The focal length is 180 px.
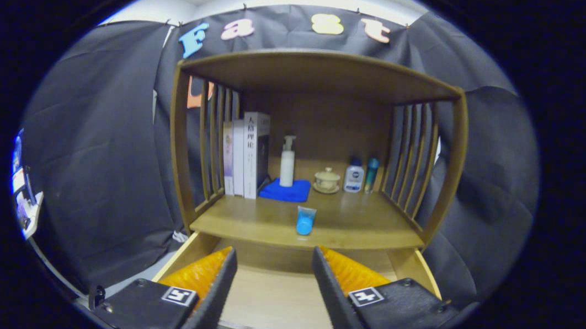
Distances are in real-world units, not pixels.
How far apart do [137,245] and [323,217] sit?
1.246m

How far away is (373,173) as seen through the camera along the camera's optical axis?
576mm

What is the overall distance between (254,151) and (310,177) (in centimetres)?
25.3

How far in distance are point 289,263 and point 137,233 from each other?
3.540 ft

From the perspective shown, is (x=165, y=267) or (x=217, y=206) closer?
(x=165, y=267)

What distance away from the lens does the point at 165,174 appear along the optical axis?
3.027 ft

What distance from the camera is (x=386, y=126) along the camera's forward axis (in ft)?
1.804

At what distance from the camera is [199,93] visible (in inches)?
32.90

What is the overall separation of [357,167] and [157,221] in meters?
1.258

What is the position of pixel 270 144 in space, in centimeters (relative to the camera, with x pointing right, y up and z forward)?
(-7.5, 8.1, 60.3)

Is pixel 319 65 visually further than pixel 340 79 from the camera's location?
No

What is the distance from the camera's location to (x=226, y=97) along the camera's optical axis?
1.496ft

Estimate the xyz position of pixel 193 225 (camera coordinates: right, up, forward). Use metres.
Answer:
(-0.208, -0.143, 0.310)

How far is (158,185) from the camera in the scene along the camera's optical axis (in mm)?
906

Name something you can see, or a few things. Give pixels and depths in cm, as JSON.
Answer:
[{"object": "countertop", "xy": [251, 221], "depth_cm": 35.7}, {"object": "blue tube", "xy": [305, 220], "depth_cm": 33.0}]

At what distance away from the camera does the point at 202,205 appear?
1.219 feet

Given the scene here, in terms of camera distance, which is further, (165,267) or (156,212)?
(156,212)

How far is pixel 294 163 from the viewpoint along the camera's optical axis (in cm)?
58.2
